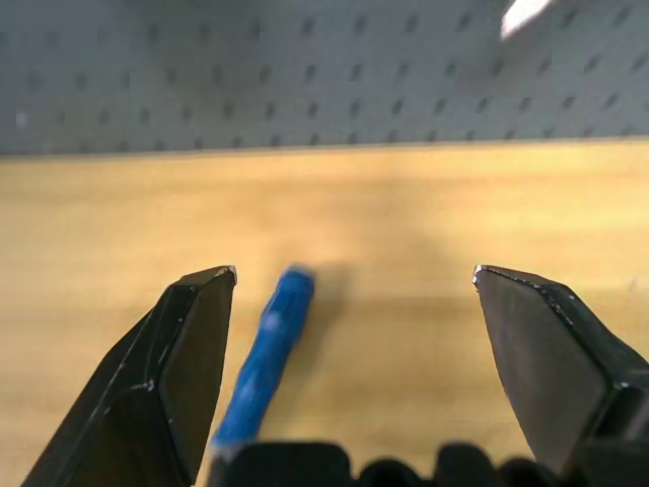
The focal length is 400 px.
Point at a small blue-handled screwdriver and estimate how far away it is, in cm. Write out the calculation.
Position in the image: (266, 356)
Edges: (229, 445), (304, 270)
Size in the image = √((304 − 229)² + (445 − 270)²) = 190 px
True size ≈ 8.6 cm
Distance = focal length × true size ÷ size in the image = 400 × 8.6 ÷ 190 = 18.1 cm
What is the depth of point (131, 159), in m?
0.27
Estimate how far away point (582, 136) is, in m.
0.25
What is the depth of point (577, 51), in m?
0.20
